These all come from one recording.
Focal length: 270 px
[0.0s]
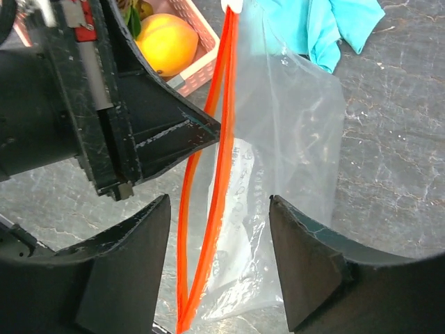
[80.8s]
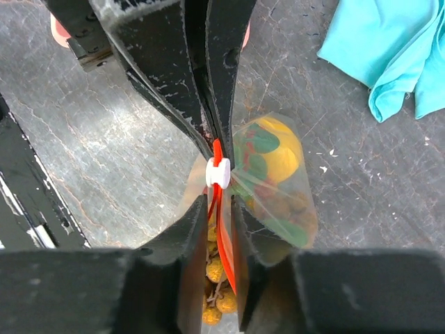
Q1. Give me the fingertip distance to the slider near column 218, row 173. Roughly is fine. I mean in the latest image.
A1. 15 mm

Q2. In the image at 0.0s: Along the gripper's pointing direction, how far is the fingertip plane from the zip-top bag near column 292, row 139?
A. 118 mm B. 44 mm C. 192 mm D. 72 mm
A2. C

